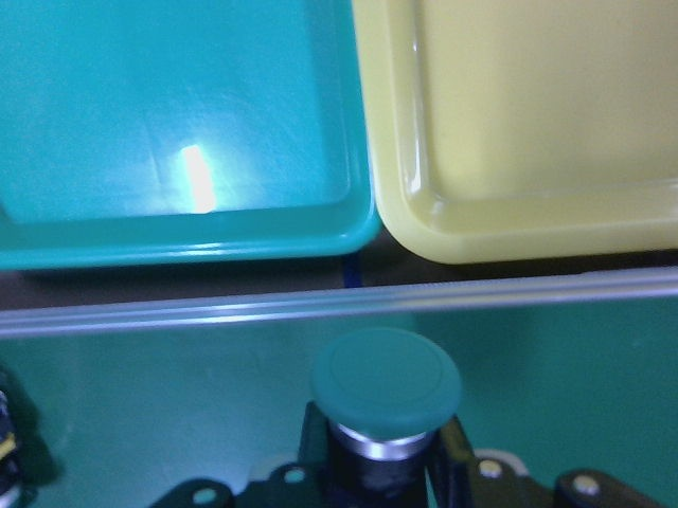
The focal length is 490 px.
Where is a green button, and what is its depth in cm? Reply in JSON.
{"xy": [385, 383], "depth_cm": 12.4}
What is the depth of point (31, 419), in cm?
24.1
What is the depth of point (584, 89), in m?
0.22
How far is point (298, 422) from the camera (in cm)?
21.8
